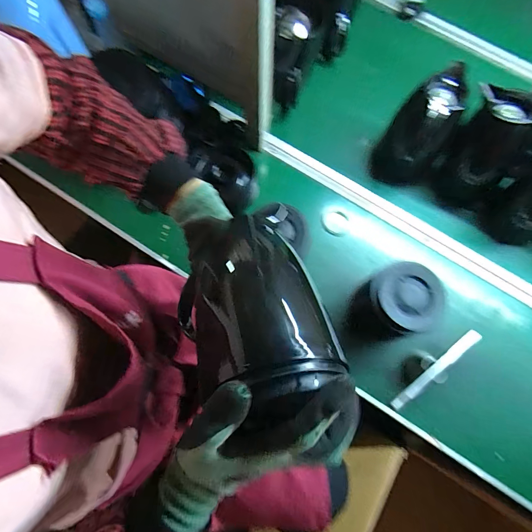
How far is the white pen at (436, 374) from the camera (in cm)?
54.7
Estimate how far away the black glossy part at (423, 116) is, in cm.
65.3
